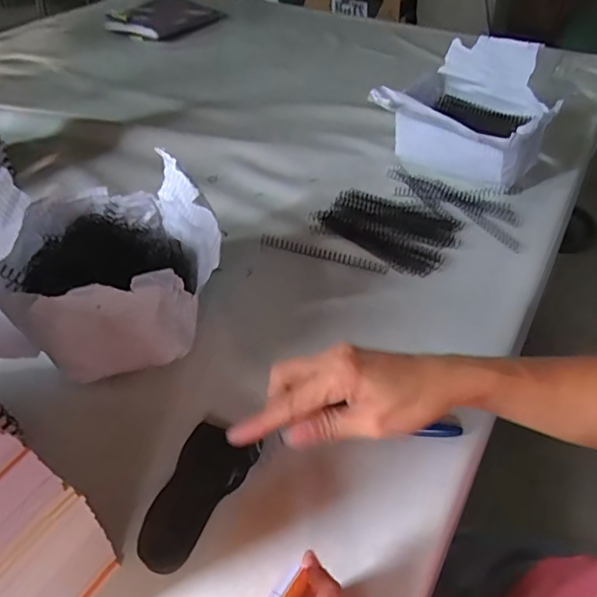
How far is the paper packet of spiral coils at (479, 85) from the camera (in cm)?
71.6
